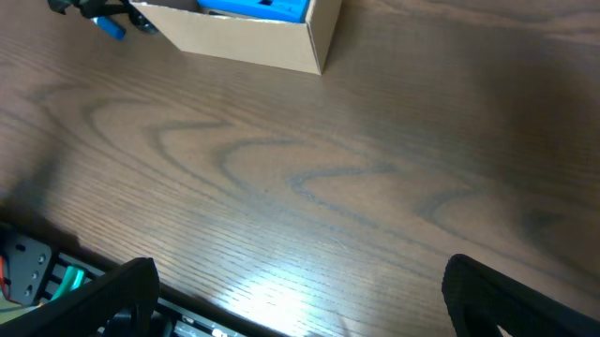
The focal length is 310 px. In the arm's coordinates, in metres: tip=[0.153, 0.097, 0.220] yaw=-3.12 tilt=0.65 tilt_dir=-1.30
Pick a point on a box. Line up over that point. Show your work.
Box: pixel (284, 45)
Spot straight below the gripper: (338, 244)
Gap right in the picture ≈ -0.046 m
Gap up in the picture ≈ 0.195 m
Picture right, in the arm's axes = (cos(yaw), sin(yaw)) = (cos(-3.12), sin(-3.12)) = (-1.000, -0.022)
Picture up, in the arm's axes = (-sin(yaw), cos(yaw)) = (0.022, -1.000)
Move = gap right × picture right + gap up × picture up = -0.046 × (-1.000, -0.022) + 0.195 × (0.022, -1.000) = (0.050, -0.194) m
New position = tip + move = (0.153, 0.097) + (0.050, -0.194) = (0.203, -0.097) m
Distance to move = √(0.050² + (-0.194)²) = 0.200 m
Lined up before moving (within 0.02 m)? 0.200 ≥ 0.02, so no
